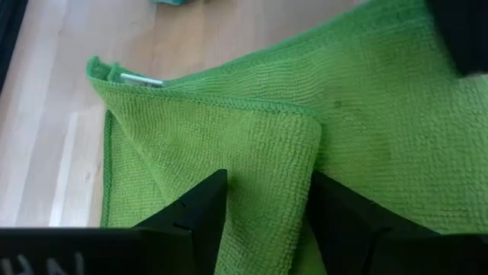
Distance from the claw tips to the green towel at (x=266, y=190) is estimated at 0.4 in.
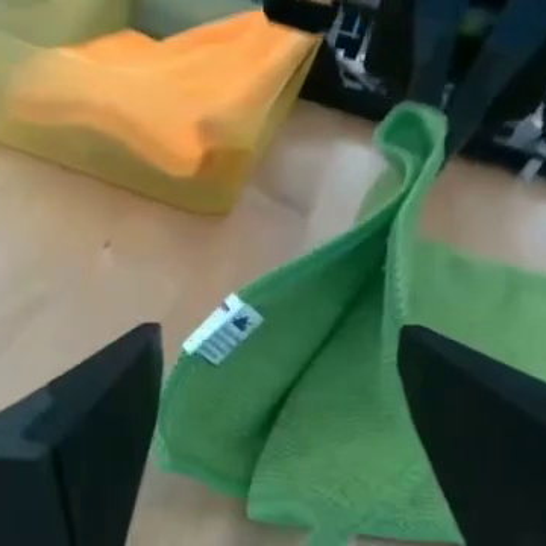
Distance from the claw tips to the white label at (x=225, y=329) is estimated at 1.4 in.
